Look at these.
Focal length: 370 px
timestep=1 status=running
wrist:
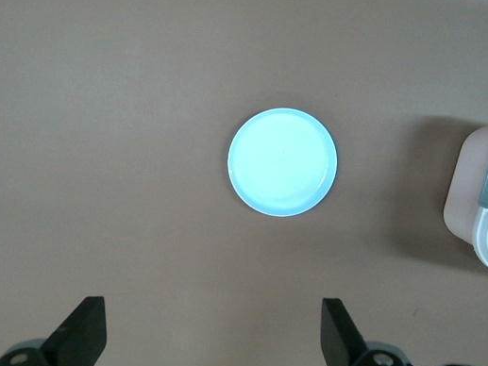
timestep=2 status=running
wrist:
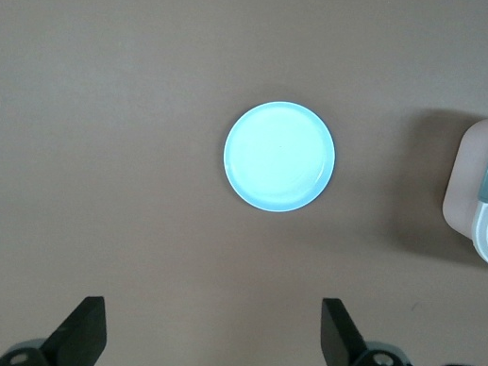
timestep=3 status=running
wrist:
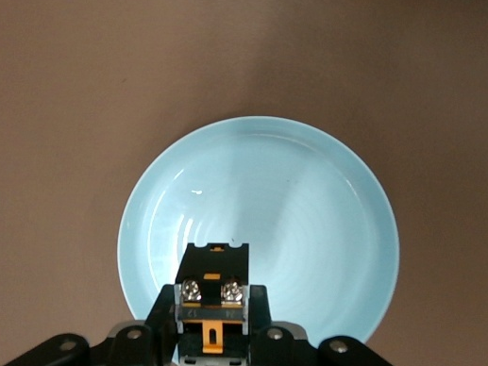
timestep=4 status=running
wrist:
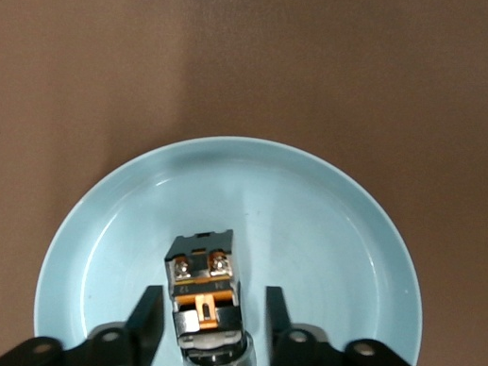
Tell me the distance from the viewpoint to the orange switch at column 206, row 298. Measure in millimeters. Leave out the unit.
152
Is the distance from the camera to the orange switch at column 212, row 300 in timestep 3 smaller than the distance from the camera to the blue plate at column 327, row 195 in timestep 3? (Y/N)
Y
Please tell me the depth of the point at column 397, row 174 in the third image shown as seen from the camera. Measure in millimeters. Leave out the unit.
257
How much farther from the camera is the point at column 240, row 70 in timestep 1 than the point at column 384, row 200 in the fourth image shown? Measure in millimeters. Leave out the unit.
436
